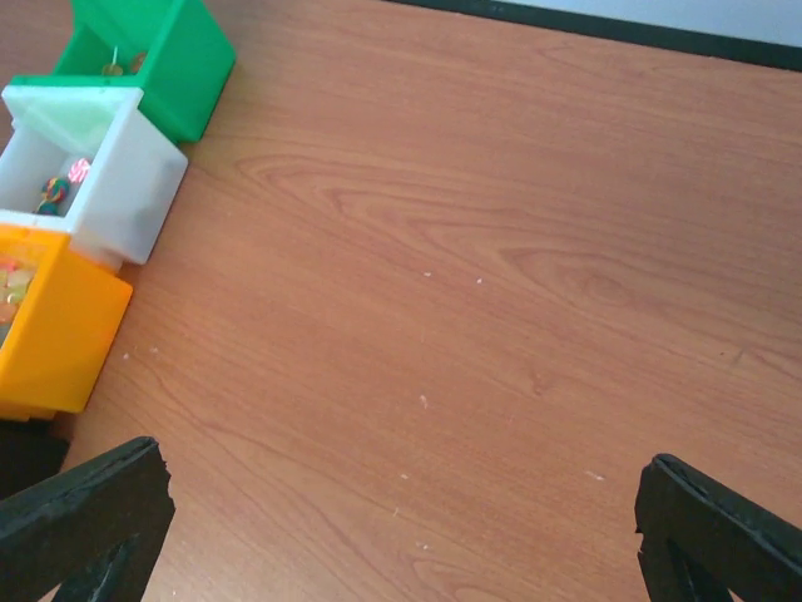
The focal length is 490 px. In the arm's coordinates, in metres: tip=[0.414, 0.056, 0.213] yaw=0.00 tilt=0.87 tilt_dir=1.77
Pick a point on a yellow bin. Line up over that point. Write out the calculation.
Yellow bin: at (54, 351)
Spot straight below the gripper: (488, 494)
Offset right in the image ≈ -0.280 m
Offset up in the image ≈ 0.084 m
Image right, in the arm's axes = (cos(yaw), sin(yaw)) = (cos(0.00), sin(0.00)) = (1.000, 0.000)
Image up, in the arm's axes = (-sin(yaw), cos(yaw)) = (0.000, 1.000)
Move = offset right · image right + offset up · image up = -0.280 · (1.000, 0.000) + 0.084 · (0.000, 1.000) = (-0.280, 0.084) m
Target = tip + move = (0.414, 0.056) + (-0.280, 0.084) = (0.134, 0.140) m
Length of the move = √((-0.280)² + 0.084²) = 0.292 m
Lined up to begin with (within 0.02 m)? 0.292 ≥ 0.02, so no
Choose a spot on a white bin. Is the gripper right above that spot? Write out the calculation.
White bin: at (115, 212)
Spot straight below the gripper: (488, 494)
Offset right in the image ≈ -0.257 m
Offset up in the image ≈ 0.188 m
Image right, in the arm's axes = (cos(yaw), sin(yaw)) = (cos(0.00), sin(0.00)) = (1.000, 0.000)
Image up, in the arm's axes = (-sin(yaw), cos(yaw)) = (0.000, 1.000)
Move = offset right · image right + offset up · image up = -0.257 · (1.000, 0.000) + 0.188 · (0.000, 1.000) = (-0.257, 0.188) m
Target = tip + move = (0.414, 0.056) + (-0.257, 0.188) = (0.157, 0.244) m
Length of the move = √((-0.257)² + 0.188²) = 0.318 m
Lined up (within 0.02 m)? 0.318 ≥ 0.02, so no
